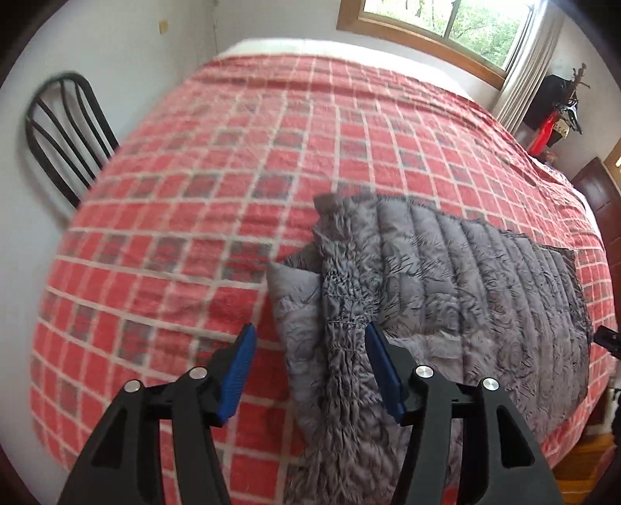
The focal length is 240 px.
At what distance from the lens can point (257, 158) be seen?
29.3cm

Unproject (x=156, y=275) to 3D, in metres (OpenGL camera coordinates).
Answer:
(-0.158, -0.010, -0.213)

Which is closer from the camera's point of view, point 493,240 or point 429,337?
point 429,337

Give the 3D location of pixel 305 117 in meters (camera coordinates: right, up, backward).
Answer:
(-0.006, 0.252, -0.352)

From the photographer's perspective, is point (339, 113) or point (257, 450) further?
point (339, 113)

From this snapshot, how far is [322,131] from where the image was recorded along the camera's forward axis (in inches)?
13.31

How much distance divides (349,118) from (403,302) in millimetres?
350

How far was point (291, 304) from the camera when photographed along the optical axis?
16.3 centimetres

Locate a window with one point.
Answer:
(446, 23)

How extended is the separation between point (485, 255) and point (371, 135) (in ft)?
0.865

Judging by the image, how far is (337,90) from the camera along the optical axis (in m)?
0.412

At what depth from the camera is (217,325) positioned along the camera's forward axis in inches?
7.70

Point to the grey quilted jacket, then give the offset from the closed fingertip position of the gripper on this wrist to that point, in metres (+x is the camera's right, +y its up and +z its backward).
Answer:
(458, 280), offset (0.128, 0.023, -0.047)

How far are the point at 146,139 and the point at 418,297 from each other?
483 mm

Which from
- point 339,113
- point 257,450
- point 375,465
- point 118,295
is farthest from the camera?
point 339,113

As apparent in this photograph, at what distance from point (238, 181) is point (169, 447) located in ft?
0.978

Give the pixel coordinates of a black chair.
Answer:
(65, 128)

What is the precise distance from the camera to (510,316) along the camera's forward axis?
0.162 meters

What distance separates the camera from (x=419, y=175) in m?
0.311

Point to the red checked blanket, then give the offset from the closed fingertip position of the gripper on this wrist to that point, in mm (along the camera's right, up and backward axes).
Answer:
[232, 186], offset (-92, 130, -138)

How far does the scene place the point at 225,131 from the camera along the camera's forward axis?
322mm
